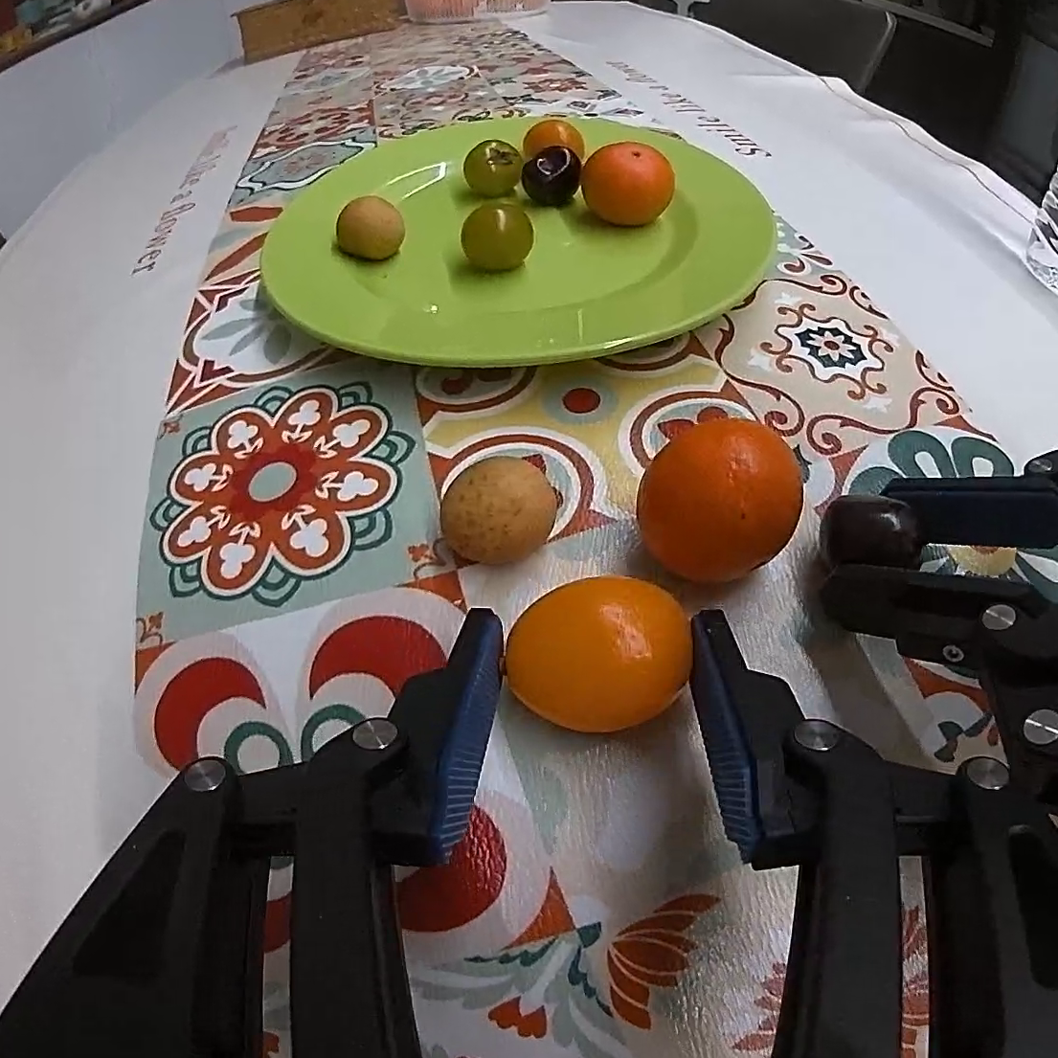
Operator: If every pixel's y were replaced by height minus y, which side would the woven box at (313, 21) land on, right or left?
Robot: left
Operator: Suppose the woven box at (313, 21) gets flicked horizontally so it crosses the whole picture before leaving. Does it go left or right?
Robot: right
